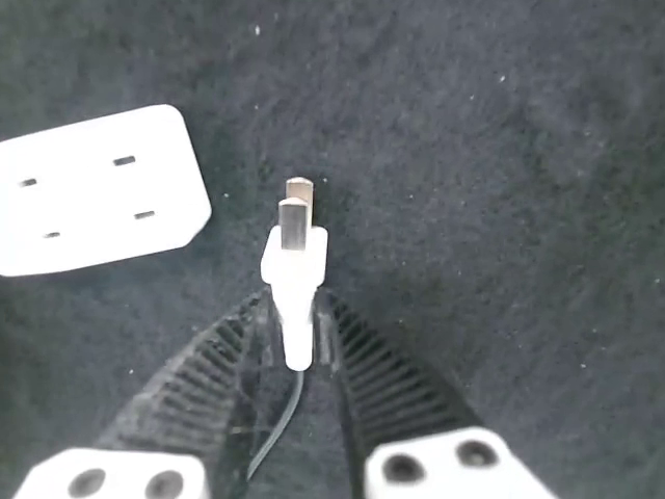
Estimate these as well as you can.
What depth would a depth sensor at the camera report for the white rounded rectangular socket block at pixel <95, 189>? around 9.8 centimeters
Roughly how far is the small white two-prong plug at pixel <295, 273> from the white rounded rectangular socket block at pixel <95, 189> in the actual scene? around 4.8 centimeters
How far back from the lens is the small white two-prong plug at pixel <295, 273>? around 11.5 centimeters
I want to know how far pixel <569, 243> is from the camera. around 12.7 centimeters
Does the camera see pixel <415, 379> from a shorter distance than pixel <653, 218>? Return a boolean. true
